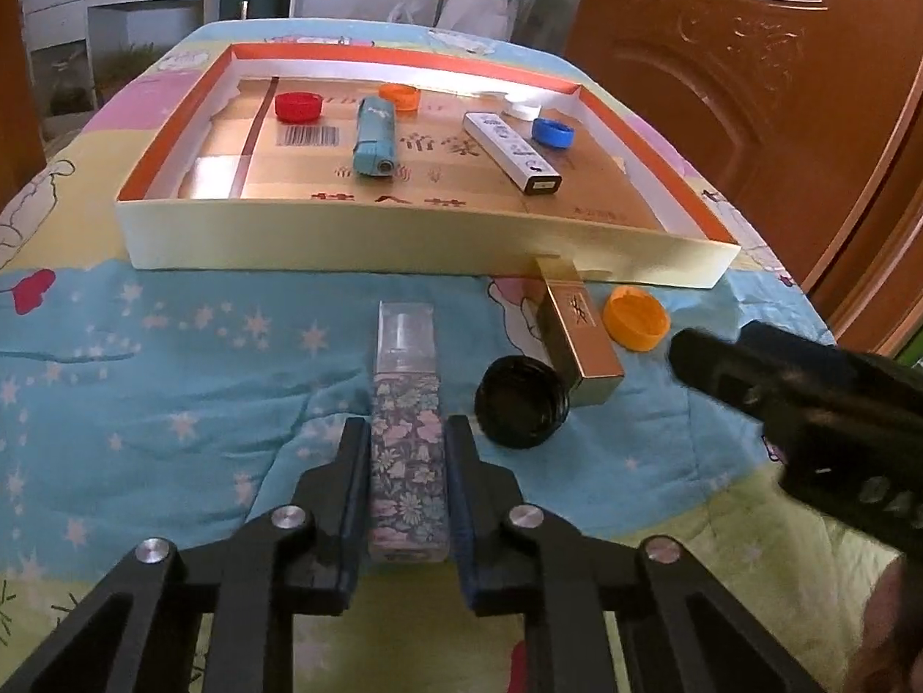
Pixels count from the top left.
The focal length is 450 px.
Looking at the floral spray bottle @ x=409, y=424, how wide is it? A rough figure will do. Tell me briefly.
2 cm, roughly.
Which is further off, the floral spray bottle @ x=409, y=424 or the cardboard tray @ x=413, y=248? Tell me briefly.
The cardboard tray is the farther one.
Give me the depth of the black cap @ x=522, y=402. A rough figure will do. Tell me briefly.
14 cm, roughly.
